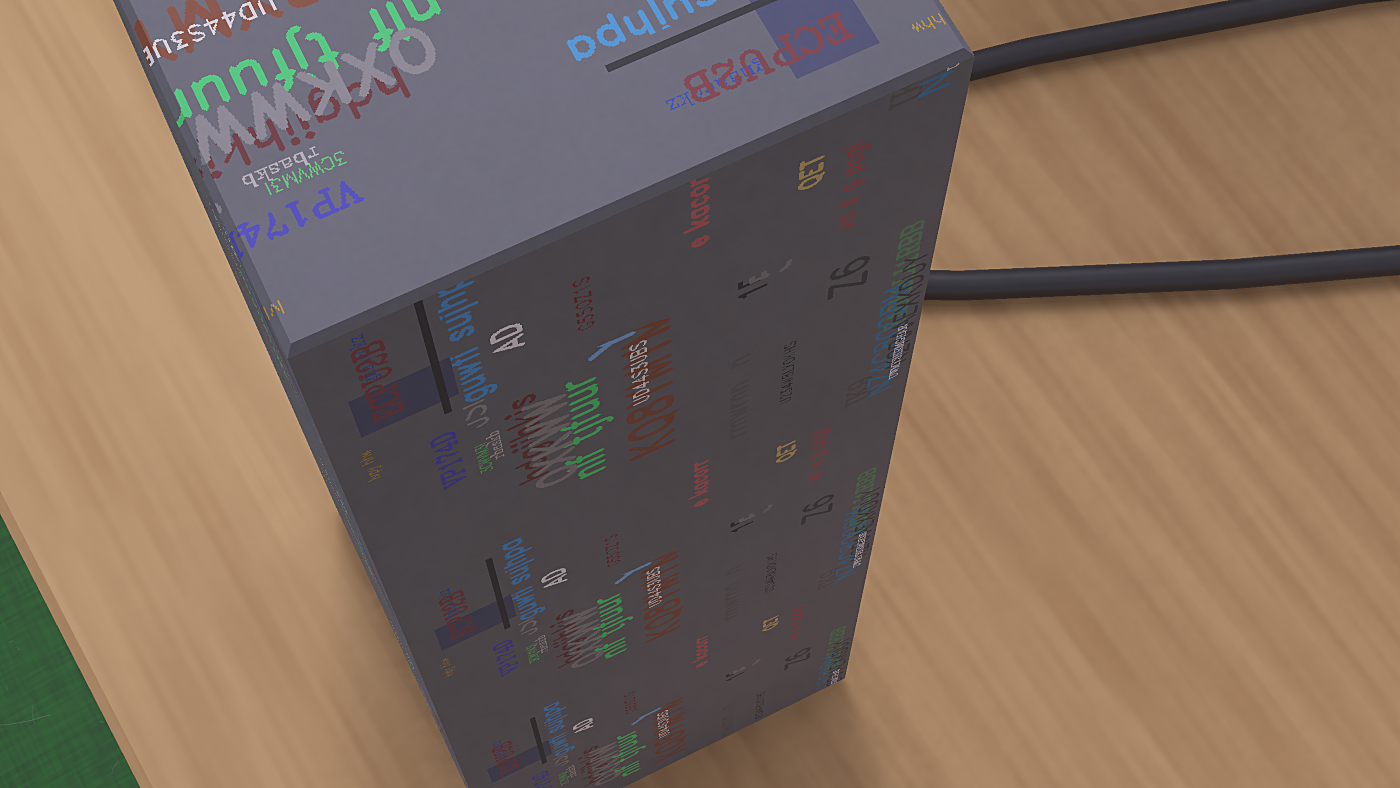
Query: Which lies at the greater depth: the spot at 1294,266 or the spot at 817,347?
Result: the spot at 1294,266
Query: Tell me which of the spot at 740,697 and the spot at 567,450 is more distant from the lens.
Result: the spot at 740,697
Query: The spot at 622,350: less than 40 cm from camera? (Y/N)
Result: Y
